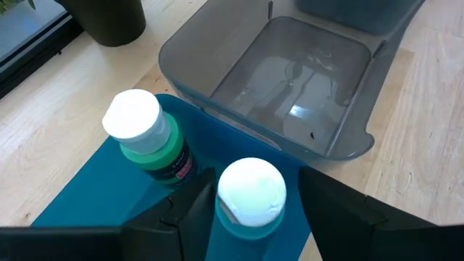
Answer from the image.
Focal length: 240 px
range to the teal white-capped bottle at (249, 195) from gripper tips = 2 centimeters.
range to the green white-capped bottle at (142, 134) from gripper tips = 5 centimeters.
